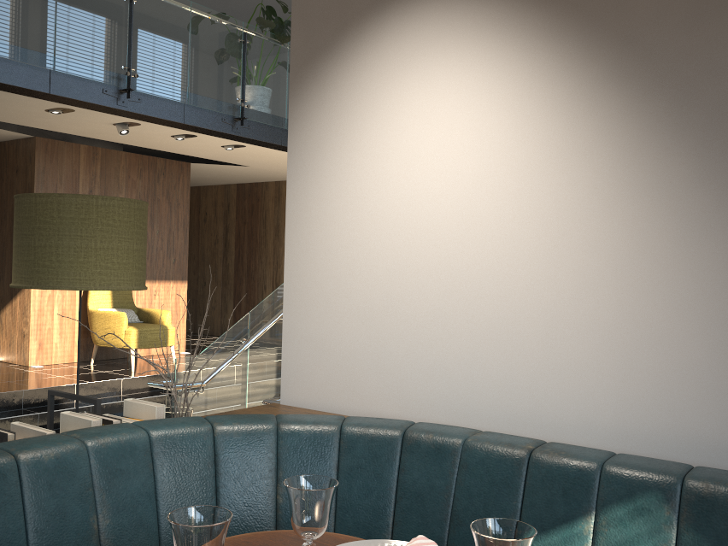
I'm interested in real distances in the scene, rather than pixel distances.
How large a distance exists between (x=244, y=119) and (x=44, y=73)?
2319 millimetres

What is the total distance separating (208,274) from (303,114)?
11.4 meters

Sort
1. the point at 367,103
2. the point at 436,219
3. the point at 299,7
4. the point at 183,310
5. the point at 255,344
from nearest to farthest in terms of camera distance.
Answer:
1. the point at 436,219
2. the point at 367,103
3. the point at 299,7
4. the point at 255,344
5. the point at 183,310

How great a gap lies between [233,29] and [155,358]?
4.38 m

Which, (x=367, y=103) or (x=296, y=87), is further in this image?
(x=296, y=87)

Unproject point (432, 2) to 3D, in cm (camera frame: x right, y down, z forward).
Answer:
(20, -78, 218)

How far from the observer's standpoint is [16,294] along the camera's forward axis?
353 inches

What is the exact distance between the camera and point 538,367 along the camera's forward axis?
1981 mm

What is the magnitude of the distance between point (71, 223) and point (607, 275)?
1576 mm

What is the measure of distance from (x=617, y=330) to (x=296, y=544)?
3.01 feet

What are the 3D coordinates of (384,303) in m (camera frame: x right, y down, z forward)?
(0.06, 0.09, 2.26)

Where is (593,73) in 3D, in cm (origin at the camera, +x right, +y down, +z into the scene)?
(57, -50, 191)

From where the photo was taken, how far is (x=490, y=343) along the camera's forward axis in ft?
6.77

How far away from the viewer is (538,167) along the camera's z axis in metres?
1.99

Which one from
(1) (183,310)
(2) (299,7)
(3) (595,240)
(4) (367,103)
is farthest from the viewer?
(1) (183,310)

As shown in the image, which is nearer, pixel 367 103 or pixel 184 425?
pixel 184 425

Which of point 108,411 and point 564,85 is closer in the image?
point 564,85

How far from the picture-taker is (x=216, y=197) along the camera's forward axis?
13484mm

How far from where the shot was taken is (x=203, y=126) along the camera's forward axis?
311 inches

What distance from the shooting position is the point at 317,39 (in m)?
2.43

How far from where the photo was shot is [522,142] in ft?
6.61

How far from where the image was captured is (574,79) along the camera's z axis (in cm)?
193

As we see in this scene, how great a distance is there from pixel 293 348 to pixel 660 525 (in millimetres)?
1250
